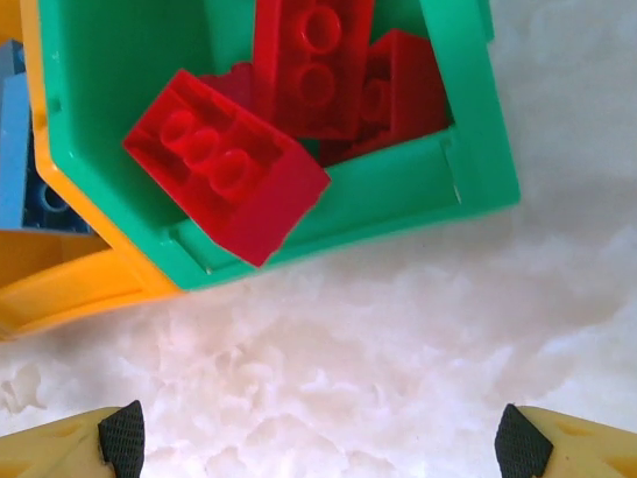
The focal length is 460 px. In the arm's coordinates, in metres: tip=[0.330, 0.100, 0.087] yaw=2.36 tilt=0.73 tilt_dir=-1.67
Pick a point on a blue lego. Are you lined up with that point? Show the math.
Blue lego: pixel (19, 147)
Going straight down, the gripper lands at: (424, 375)
Offset right in the picture ≈ -0.144 m
Offset up in the picture ≈ 0.087 m
Picture right, in the arm's axes = (cos(yaw), sin(yaw)) = (cos(2.36), sin(2.36)) = (-0.710, 0.704)
Picture up, in the arm's axes = (-sin(yaw), cos(yaw)) = (-0.704, -0.710)
Move = offset right × picture right + offset up × picture up = -0.144 × (-0.710, 0.704) + 0.087 × (-0.704, -0.710) = (0.041, -0.163) m
Goal = tip + move = (0.330, 0.100) + (0.041, -0.163) = (0.371, -0.063) m
Distance to move = √(0.041² + (-0.163)²) = 0.168 m
Lined up (within 0.02 m)? 0.168 ≥ 0.02, so no
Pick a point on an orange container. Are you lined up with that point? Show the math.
Orange container: pixel (48, 293)
Going straight down, the gripper lands at: (424, 375)
Offset right in the picture ≈ -0.151 m
Offset up in the picture ≈ 0.030 m
Picture right, in the arm's axes = (cos(yaw), sin(yaw)) = (cos(2.36), sin(2.36)) = (-0.710, 0.704)
Picture up, in the arm's axes = (-sin(yaw), cos(yaw)) = (-0.704, -0.710)
Move = offset right × picture right + offset up × picture up = -0.151 × (-0.710, 0.704) + 0.030 × (-0.704, -0.710) = (0.086, -0.128) m
Goal = tip + move = (0.330, 0.100) + (0.086, -0.128) = (0.416, -0.028) m
Distance to move = √(0.086² + (-0.128)²) = 0.154 m
Lined up (within 0.02 m)? 0.154 ≥ 0.02, so no
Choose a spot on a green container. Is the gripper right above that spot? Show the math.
Green container: pixel (474, 113)
Going straight down, the gripper lands at: (424, 375)
Offset right in the picture ≈ 0.029 m
Offset up in the picture ≈ 0.069 m
Picture right, in the arm's axes = (cos(yaw), sin(yaw)) = (cos(2.36), sin(2.36)) = (-0.710, 0.704)
Picture up, in the arm's axes = (-sin(yaw), cos(yaw)) = (-0.704, -0.710)
Move = offset right × picture right + offset up × picture up = 0.029 × (-0.710, 0.704) + 0.069 × (-0.704, -0.710) = (-0.069, -0.029) m
Goal = tip + move = (0.330, 0.100) + (-0.069, -0.029) = (0.261, 0.071) m
Distance to move = √((-0.069)² + (-0.029)²) = 0.075 m
Lined up (within 0.02 m)? 0.075 ≥ 0.02, so no
